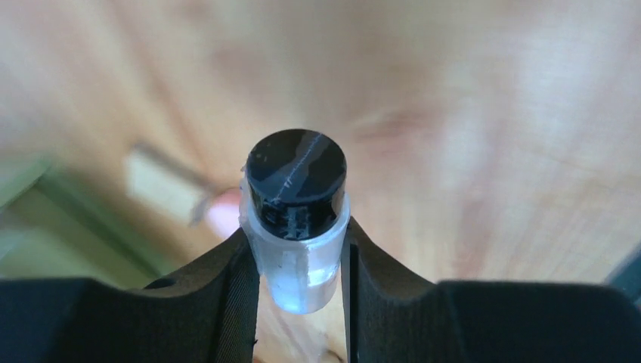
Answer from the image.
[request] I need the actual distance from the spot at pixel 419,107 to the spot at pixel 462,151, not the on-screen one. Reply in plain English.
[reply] The distance of the spot at pixel 419,107 from the spot at pixel 462,151 is about 3 centimeters.
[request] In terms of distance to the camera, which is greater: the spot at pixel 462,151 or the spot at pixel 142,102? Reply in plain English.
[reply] Of the pair the spot at pixel 462,151 and the spot at pixel 142,102, the one farther out is the spot at pixel 142,102.
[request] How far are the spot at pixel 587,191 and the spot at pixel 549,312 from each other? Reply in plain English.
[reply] The distance of the spot at pixel 587,191 from the spot at pixel 549,312 is about 14 centimeters.
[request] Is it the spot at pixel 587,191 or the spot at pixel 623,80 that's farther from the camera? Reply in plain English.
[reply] Looking at the spot at pixel 587,191 and the spot at pixel 623,80, the one further back is the spot at pixel 587,191.
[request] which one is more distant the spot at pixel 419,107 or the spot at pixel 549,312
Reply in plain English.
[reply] Depth comparison of the spot at pixel 419,107 and the spot at pixel 549,312: the farther is the spot at pixel 419,107.
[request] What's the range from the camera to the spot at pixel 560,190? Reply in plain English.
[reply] The distance between the lens and the spot at pixel 560,190 is 14 centimeters.
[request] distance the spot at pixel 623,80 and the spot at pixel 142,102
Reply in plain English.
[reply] In the real scene, the spot at pixel 623,80 and the spot at pixel 142,102 are separated by 24 centimeters, point to point.
